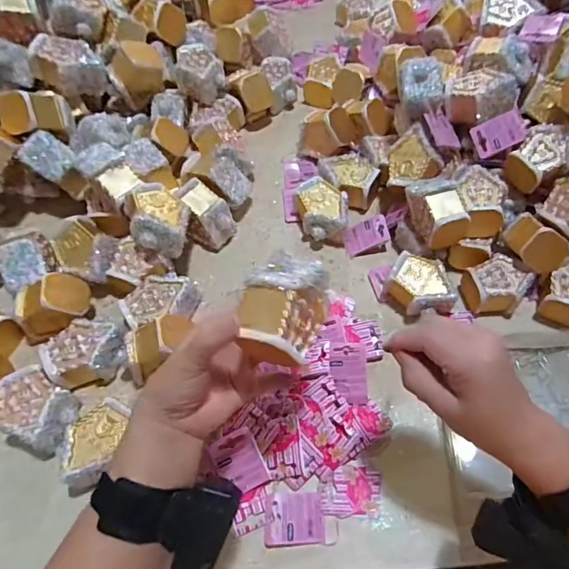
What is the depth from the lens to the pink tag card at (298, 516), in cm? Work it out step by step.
Edge pixels: (266, 521), (324, 521)
Actual size across the line of sight ~ 5.9 cm
Apparent size = 324 - 266 = 58 px
Focal length ~ 450 px
Distance from the camera = focal length * actual size / apparent size = 450 * 5.9 / 58 = 45.8 cm
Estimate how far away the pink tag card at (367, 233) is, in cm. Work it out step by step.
Edge pixels: (344, 246), (389, 230)
Actual size across the line of sight ~ 6.3 cm
Apparent size = sqrt((389 - 344)**2 + (246 - 230)**2) = 48 px
Distance from the camera = focal length * actual size / apparent size = 450 * 6.3 / 48 = 59.1 cm
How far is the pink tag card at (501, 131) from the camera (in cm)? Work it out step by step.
Edge pixels: (473, 146), (525, 122)
Actual size across the line of sight ~ 7.3 cm
Apparent size = sqrt((525 - 473)**2 + (146 - 122)**2) = 57 px
Distance from the camera = focal length * actual size / apparent size = 450 * 7.3 / 57 = 57.6 cm
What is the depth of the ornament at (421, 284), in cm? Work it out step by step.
Edge pixels: (383, 293), (457, 293)
Actual size across the line of sight ~ 9.1 cm
Apparent size = 457 - 383 = 74 px
Distance from the camera = focal length * actual size / apparent size = 450 * 9.1 / 74 = 55.3 cm
